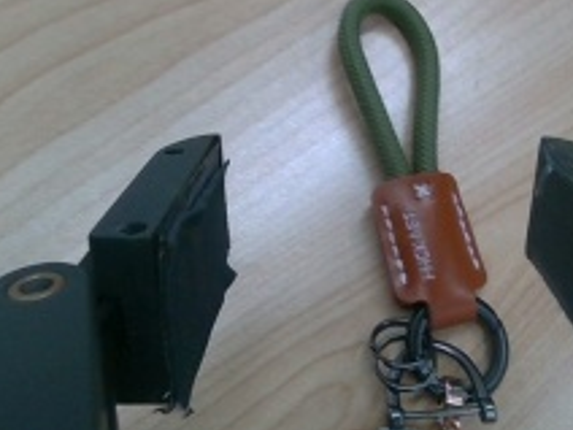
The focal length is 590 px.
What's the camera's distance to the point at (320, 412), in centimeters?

14.4 centimeters

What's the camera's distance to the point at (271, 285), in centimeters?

15.3 centimeters

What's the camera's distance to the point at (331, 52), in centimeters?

17.9 centimeters

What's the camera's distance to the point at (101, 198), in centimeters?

15.8 centimeters

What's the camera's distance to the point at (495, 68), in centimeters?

18.2 centimeters

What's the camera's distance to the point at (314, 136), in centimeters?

16.9 centimeters

